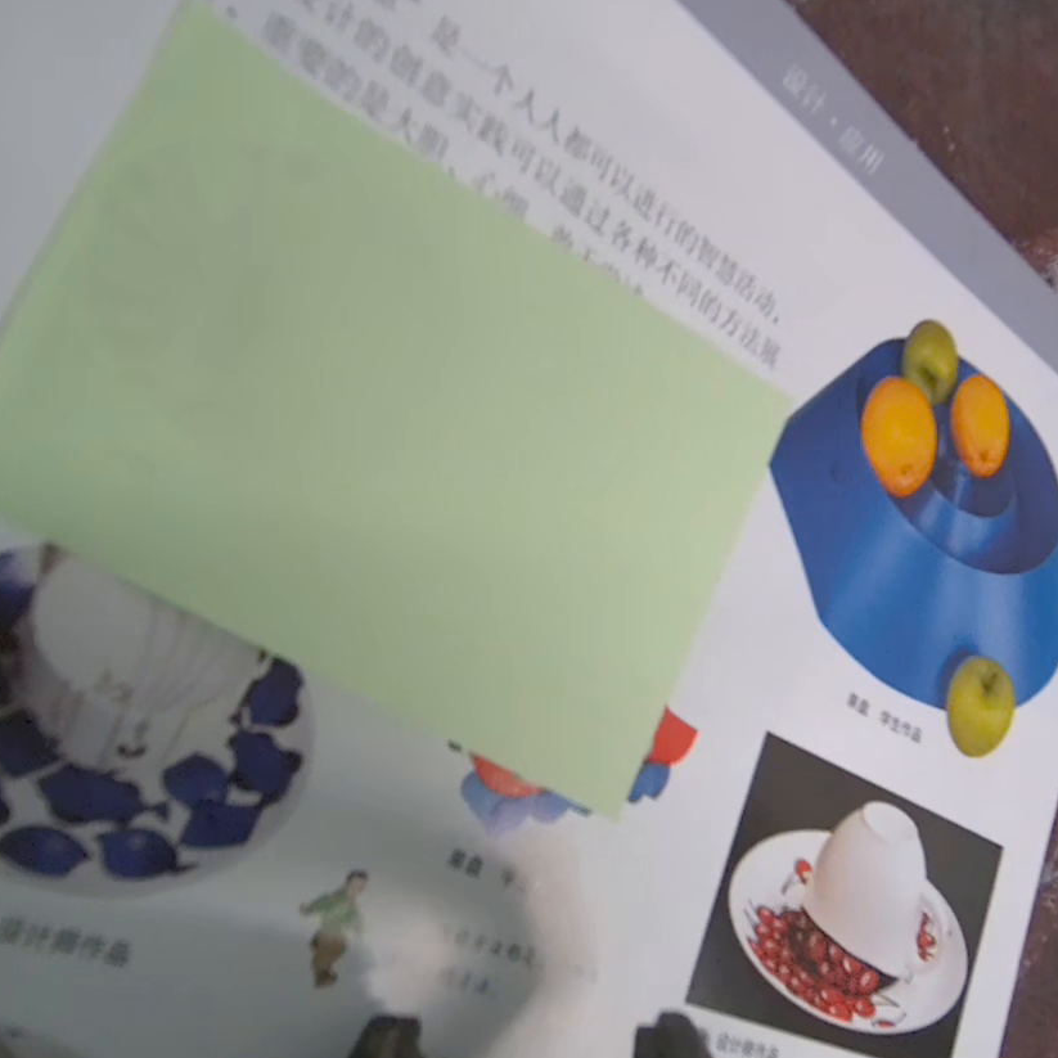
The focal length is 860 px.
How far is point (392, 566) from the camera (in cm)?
9.8
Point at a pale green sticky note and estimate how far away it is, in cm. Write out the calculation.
Location: (315, 399)
Edges: (51, 236), (721, 571)
Span in the image = sqrt((721 - 51)^2 + (571 - 236)^2) = 749 px
Physical span ≈ 8.7 cm
Depth = focal length * physical span / span in the image = 860 * 8.7 / 749 = 10.0 cm
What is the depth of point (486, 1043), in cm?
10.3
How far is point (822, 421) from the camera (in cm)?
13.2
